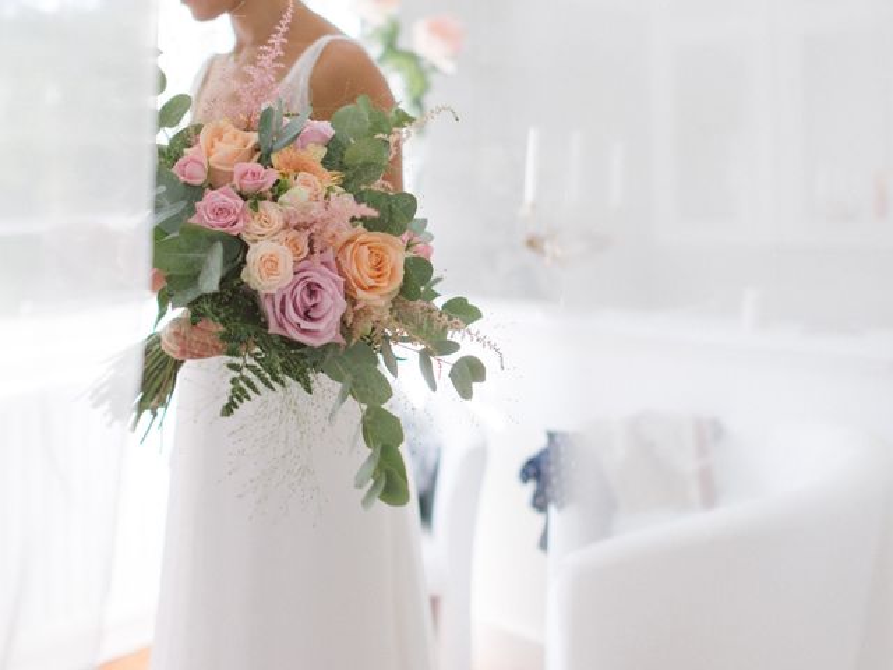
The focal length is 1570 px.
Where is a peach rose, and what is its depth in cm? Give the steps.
Position in the image: (371, 265)
Edge pixels: (360, 226), (383, 303)
Apparent size = sqrt((383 - 360)^2 + (303 - 226)^2) = 80 px
Real size ≈ 9.4 cm
Distance from the camera = focal length * real size / apparent size = 1570 * 9.4 / 80 = 184.5 cm
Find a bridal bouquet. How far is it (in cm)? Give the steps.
Position in the image: (303, 267)
Edge pixels: (183, 97), (406, 501)
Apparent size = sqrt((406 - 183)^2 + (501 - 97)^2) = 461 px
Real size ≈ 54.8 cm
Distance from the camera = focal length * real size / apparent size = 1570 * 54.8 / 461 = 186.6 cm
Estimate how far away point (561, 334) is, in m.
3.221
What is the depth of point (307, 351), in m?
1.882
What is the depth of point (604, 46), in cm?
304.8
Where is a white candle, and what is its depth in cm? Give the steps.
Position in the image: (532, 168)
Edge pixels: (528, 210), (535, 126)
Apparent size = sqrt((535 - 528)^2 + (210 - 126)^2) = 84 px
Real size ≈ 17.3 cm
Distance from the camera = focal length * real size / apparent size = 1570 * 17.3 / 84 = 323.3 cm
